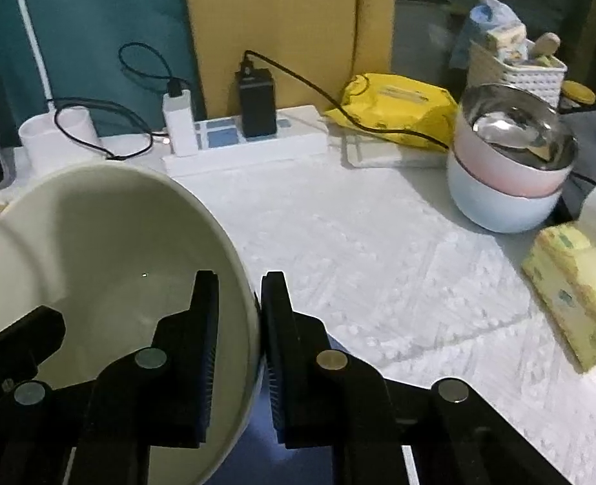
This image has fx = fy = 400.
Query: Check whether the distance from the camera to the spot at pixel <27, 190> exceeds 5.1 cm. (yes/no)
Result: yes
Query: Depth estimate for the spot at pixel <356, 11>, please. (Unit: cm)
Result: 38.0
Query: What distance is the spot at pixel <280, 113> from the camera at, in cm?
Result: 45.3
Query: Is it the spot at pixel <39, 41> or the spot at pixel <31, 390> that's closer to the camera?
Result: spot at pixel <31, 390>
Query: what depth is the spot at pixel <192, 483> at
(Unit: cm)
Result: 9.6
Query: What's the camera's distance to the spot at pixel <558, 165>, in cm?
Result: 27.6
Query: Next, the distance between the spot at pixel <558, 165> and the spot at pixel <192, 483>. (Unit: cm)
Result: 32.8
